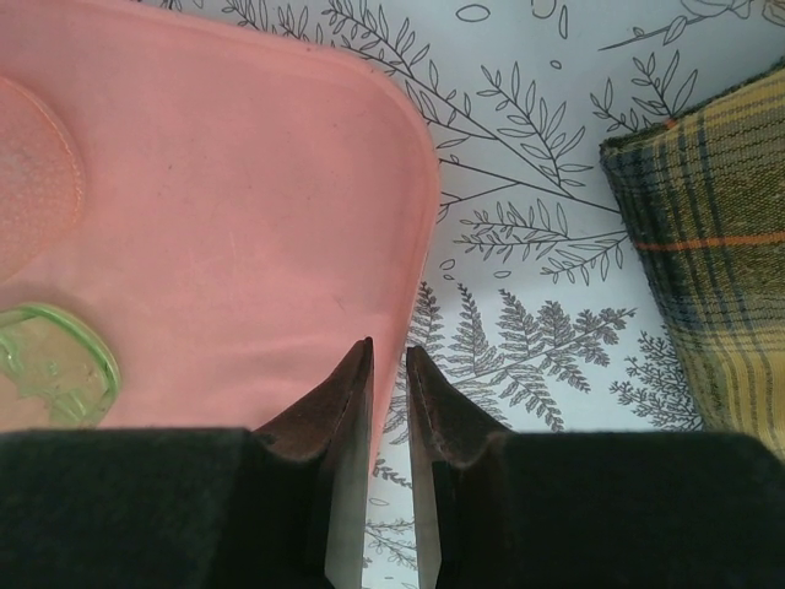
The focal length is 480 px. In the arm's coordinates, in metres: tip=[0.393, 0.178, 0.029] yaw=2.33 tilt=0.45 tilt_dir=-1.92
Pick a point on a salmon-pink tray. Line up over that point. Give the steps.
Salmon-pink tray: at (252, 233)
Spot straight below the gripper: (398, 333)
Gap right in the picture ≈ -0.047 m
Gap up in the picture ≈ 0.032 m
Picture right, in the arm's axes = (cos(yaw), sin(yaw)) = (cos(2.33), sin(2.33)) = (-0.688, 0.725)
Picture up, in the arm's axes = (-sin(yaw), cos(yaw)) = (-0.725, -0.688)
Move = gap right × picture right + gap up × picture up = -0.047 × (-0.688, 0.725) + 0.032 × (-0.725, -0.688) = (0.009, -0.056) m
New position = tip + move = (0.393, 0.178) + (0.009, -0.056) = (0.402, 0.122) m
Length of the move = √(0.009² + (-0.056)²) = 0.057 m
Lined up to begin with (within 0.02 m)? 0.057 ≥ 0.02, so no
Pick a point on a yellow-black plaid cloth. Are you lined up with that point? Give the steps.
Yellow-black plaid cloth: at (696, 180)
Spot straight below the gripper: (398, 333)
Gap right in the picture ≈ 0.069 m
Gap up in the picture ≈ 0.060 m
Picture right, in the arm's axes = (cos(yaw), sin(yaw)) = (cos(2.33), sin(2.33)) = (-0.688, 0.725)
Picture up, in the arm's axes = (-sin(yaw), cos(yaw)) = (-0.725, -0.688)
Move = gap right × picture right + gap up × picture up = 0.069 × (-0.688, 0.725) + 0.060 × (-0.725, -0.688) = (-0.091, 0.009) m
New position = tip + move = (0.393, 0.178) + (-0.091, 0.009) = (0.302, 0.187) m
Length of the move = √((-0.091)² + 0.009²) = 0.091 m
Lined up (within 0.02 m)? 0.091 ≥ 0.02, so no
